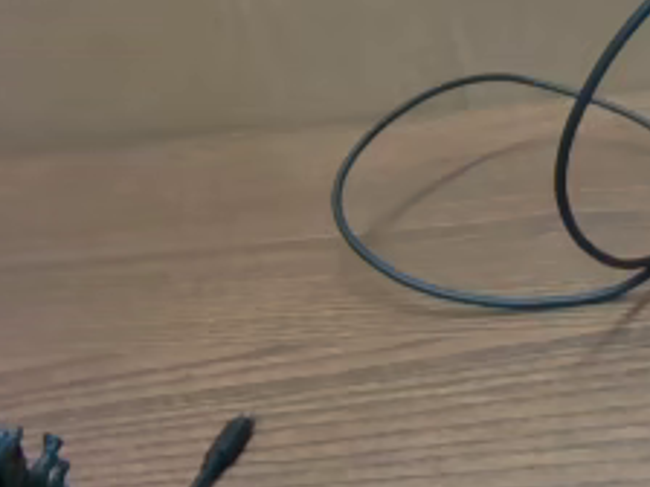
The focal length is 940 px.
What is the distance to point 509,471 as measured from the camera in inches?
13.72

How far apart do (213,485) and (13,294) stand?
242mm

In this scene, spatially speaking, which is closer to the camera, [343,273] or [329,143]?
[343,273]

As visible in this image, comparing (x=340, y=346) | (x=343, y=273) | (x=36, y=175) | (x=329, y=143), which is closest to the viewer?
(x=340, y=346)

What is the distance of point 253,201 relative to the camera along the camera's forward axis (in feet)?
1.990

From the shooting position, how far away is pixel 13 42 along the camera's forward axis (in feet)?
2.498

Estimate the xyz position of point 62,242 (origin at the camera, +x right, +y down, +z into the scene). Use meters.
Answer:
(-0.157, -0.003, 0.632)

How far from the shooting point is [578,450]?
0.345 m

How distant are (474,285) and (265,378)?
0.105 metres

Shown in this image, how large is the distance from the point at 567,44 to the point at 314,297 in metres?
0.249

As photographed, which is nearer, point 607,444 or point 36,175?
point 607,444

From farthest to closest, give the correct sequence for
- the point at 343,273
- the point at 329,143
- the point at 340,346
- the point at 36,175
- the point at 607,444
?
the point at 36,175 > the point at 329,143 > the point at 343,273 > the point at 340,346 > the point at 607,444

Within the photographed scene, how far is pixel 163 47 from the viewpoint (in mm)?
713

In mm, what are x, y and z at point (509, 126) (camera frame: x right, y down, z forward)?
(120, -76, 602)

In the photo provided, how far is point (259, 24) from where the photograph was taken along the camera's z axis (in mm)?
672

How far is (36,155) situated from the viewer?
0.789 m

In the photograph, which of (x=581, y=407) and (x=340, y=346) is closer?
(x=581, y=407)

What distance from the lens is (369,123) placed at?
26.28 inches

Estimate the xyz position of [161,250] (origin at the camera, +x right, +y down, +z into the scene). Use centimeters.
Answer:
(-9.1, 0.2, 58.6)

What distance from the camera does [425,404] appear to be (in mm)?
395

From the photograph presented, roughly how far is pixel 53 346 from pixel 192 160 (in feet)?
0.672

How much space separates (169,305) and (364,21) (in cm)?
24.0

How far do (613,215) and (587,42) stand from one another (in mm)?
169
